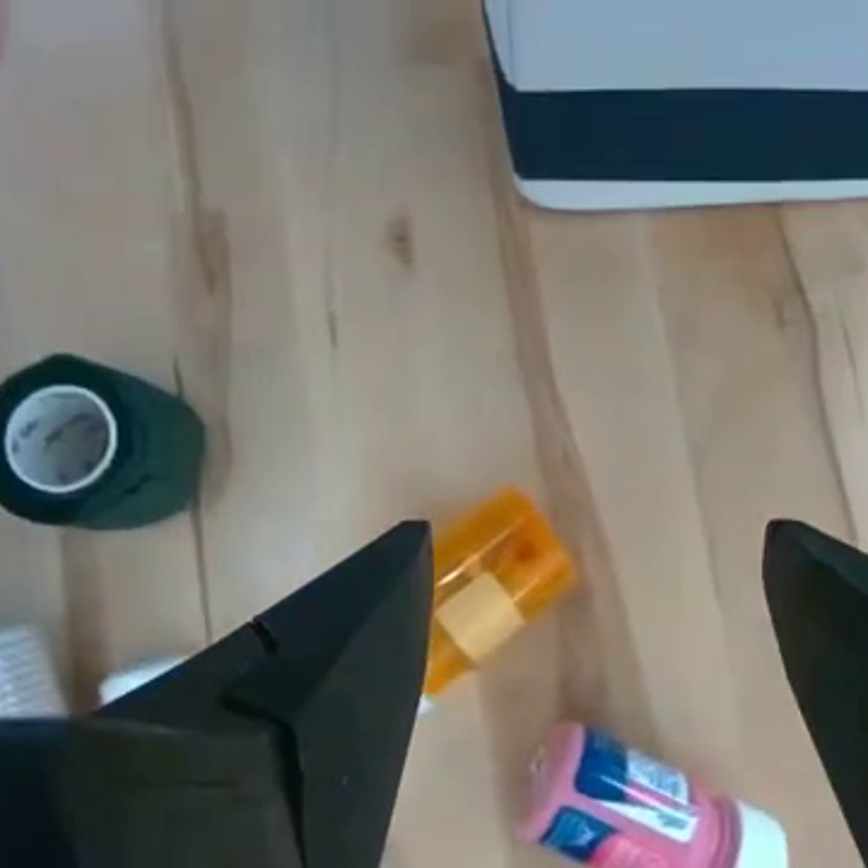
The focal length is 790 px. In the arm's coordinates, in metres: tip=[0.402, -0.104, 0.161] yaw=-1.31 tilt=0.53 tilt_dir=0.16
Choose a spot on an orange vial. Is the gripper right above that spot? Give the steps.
Orange vial: pixel (481, 582)
Where the gripper would land: (554, 566)
Gap right in the image ~ -0.023 m
Gap up in the image ~ -0.004 m
Image right, in the arm's axes = (cos(yaw), sin(yaw)) = (cos(-1.31), sin(-1.31)) = (0.258, -0.966)
Image up, in the arm's axes = (-sin(yaw), cos(yaw)) = (0.966, 0.258)
Move = gap right * image right + gap up * image up = -0.023 * (0.258, -0.966) + (-0.004) * (0.966, 0.258) = (-0.010, 0.021) m
Target = tip + move = (0.402, -0.104) + (-0.010, 0.021) = (0.392, -0.083) m
Length of the move = sqrt((-0.010)**2 + 0.021**2) = 0.023 m
Lined up (within 0.02 m)? 0.023 >= 0.02, so no
